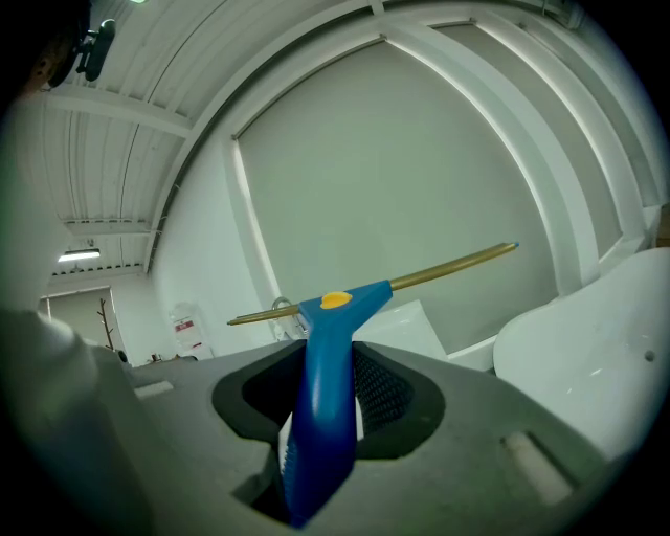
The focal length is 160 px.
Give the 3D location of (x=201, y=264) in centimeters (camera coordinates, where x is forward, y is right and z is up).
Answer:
(113.6, -115.2, 2.2)

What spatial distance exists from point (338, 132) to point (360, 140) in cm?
15.5

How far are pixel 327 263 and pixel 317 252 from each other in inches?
3.13

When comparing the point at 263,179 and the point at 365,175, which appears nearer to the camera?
the point at 365,175

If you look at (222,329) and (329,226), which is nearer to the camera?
(329,226)

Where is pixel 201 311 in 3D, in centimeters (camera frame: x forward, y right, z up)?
(125.0, -130.0, -43.8)

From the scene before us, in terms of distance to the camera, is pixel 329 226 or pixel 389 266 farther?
pixel 329 226

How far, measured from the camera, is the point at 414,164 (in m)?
0.615

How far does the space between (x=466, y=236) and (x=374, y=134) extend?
2.198 ft

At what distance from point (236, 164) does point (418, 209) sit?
137.4 cm

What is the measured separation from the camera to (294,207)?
34.97 inches

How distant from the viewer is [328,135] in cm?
76.0

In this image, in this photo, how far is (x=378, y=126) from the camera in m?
0.649

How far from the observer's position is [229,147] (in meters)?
1.016

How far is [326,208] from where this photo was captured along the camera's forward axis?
0.811 meters

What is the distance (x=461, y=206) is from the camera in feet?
1.828

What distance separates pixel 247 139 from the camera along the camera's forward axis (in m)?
1.029
